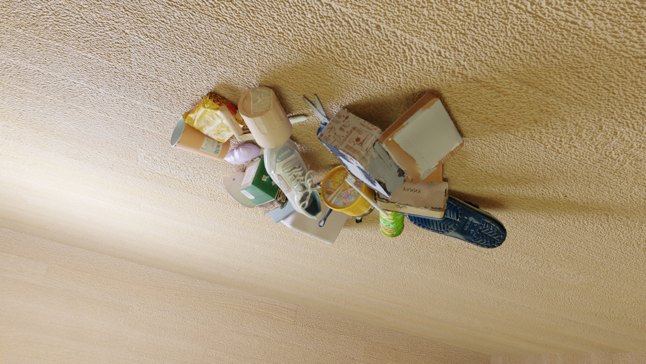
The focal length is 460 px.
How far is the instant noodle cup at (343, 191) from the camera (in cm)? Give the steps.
Edge pixels: (324, 177), (369, 213)
Actual size across the line of sight ≈ 14.5 cm
Size in the image = sqrt((369 - 324)^2 + (213 - 177)^2) = 58 px
Distance = focal length * actual size / size in the image = 460 * 14.5 / 58 = 115.0 cm
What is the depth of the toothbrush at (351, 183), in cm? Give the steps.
Edge pixels: (347, 176), (389, 216)
Actual size across the line of sight ≈ 13.5 cm
Size in the image = sqrt((389 - 347)^2 + (216 - 176)^2) = 58 px
Distance = focal length * actual size / size in the image = 460 * 13.5 / 58 = 107.1 cm
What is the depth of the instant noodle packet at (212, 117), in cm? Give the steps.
Edge pixels: (199, 101), (231, 137)
Actual size across the line of sight ≈ 10.6 cm
Size in the image = sqrt((231 - 199)^2 + (137 - 101)^2) = 48 px
Distance = focal length * actual size / size in the image = 460 * 10.6 / 48 = 101.6 cm
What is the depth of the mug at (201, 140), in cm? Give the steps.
Edge pixels: (173, 129), (225, 155)
Actual size across the line of sight ≈ 13.7 cm
Size in the image = sqrt((225 - 173)^2 + (155 - 129)^2) = 58 px
Distance = focal length * actual size / size in the image = 460 * 13.7 / 58 = 108.7 cm
